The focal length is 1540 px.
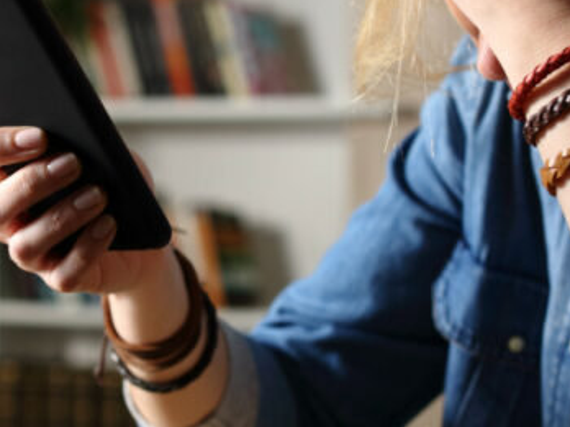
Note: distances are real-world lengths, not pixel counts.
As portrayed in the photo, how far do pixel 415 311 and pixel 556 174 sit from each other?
46 cm

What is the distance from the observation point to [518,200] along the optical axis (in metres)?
1.18

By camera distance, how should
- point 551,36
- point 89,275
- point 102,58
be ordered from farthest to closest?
1. point 102,58
2. point 89,275
3. point 551,36

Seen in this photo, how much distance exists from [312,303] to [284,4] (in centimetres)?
214

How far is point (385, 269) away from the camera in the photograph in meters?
1.23

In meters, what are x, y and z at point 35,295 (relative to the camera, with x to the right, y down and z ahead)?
(-0.55, 0.18, 3.34)

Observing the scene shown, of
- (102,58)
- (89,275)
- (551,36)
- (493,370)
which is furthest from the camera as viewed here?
(102,58)

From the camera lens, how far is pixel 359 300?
4.02 ft

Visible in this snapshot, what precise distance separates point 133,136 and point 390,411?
2.30 metres

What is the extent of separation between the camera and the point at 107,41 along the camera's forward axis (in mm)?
3248

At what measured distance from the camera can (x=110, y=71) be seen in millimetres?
3256

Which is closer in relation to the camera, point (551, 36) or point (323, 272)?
point (551, 36)

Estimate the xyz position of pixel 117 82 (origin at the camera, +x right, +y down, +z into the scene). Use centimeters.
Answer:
(-36, -28, 325)

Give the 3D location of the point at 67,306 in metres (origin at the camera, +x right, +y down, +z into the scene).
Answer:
(-0.46, 0.20, 3.24)

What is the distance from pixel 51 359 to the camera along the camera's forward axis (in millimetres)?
3441

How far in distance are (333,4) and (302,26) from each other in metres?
0.08

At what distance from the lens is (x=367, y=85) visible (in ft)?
3.89

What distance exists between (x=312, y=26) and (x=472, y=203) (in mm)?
2128

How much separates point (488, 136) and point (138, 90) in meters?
2.10

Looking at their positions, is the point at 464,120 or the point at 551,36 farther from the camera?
the point at 464,120

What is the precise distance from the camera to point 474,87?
1213mm

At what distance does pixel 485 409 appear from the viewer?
1180 millimetres

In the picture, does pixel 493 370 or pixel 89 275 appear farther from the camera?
pixel 493 370
